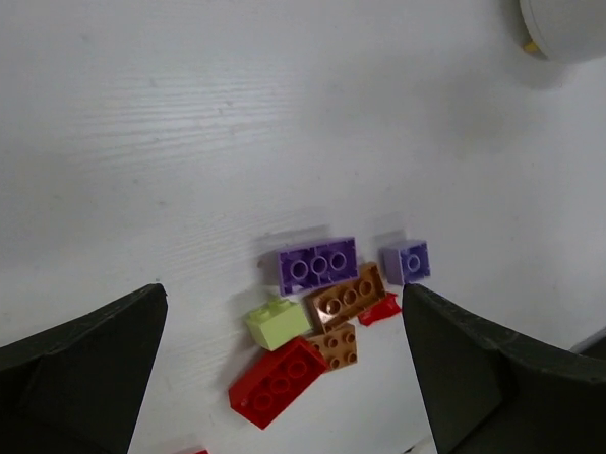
Compute the lateral displacement of the red lego @ x=267, y=388 from the center of the fingertips.
Answer: Left: 0.014m.
How far is the thin green lego @ x=279, y=320 from my fingertips?
Answer: Roughly 0.115m.
Measured only along the gripper's pointing direction, how far away from the fingertips is the red lego @ x=267, y=388?
Answer: Roughly 0.014m.
